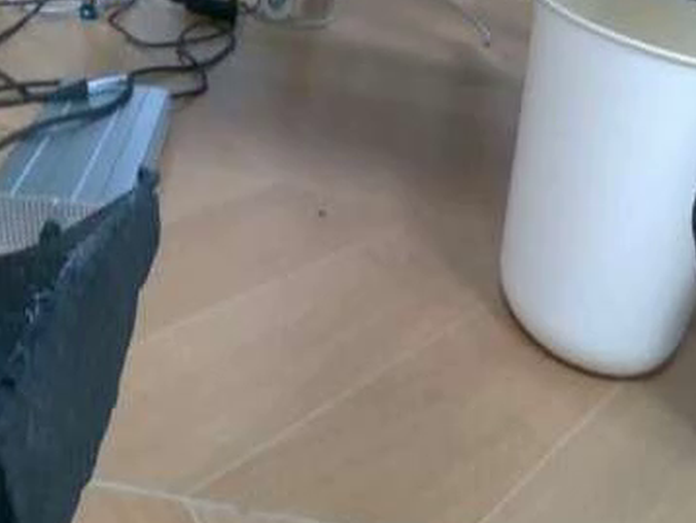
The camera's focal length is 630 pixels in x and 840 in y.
Looking at this photo, would you say the spot at pixel <605, 325> is nearer to the camera than the spot at pixel <70, 32>? Write 1 for yes and 0 for no.
1
Let me know the depth of the spot at pixel <566, 115>. No need to be exact. Say it as you would aloud.
Twenty-one inches.
Do you think the spot at pixel <306, 47> or the spot at pixel <591, 53> is closer to the camera?
The spot at pixel <591, 53>.
Does the spot at pixel <158, 399> lie beyond 50 inches of the camera? Write 1 for yes and 0 for no.
0
